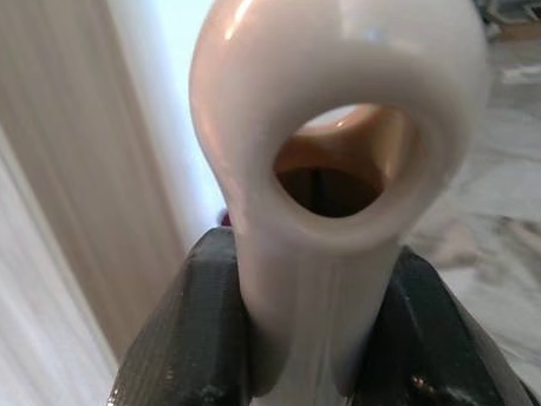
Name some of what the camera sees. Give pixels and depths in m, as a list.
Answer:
- handle (334, 191): 0.065 m

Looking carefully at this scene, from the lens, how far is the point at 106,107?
0.812 meters

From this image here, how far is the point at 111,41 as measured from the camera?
857 millimetres

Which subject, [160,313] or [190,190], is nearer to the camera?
[160,313]

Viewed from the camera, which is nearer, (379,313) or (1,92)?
(379,313)

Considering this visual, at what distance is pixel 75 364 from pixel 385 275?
0.764 metres

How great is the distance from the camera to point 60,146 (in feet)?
2.040

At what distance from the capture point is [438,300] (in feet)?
0.217

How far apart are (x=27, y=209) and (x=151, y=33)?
0.466 meters

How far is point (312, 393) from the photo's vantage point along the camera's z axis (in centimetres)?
7.7

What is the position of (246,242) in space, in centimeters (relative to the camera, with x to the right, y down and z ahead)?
(-0.3, 0.5, 6.0)

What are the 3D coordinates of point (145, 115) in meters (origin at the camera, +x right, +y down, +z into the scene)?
(-0.253, -0.178, 0.962)

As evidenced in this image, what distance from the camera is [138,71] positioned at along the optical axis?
3.022 ft

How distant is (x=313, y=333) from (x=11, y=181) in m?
0.568

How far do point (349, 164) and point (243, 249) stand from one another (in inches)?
0.70

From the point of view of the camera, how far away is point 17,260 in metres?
0.607

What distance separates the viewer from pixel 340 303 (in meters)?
0.062
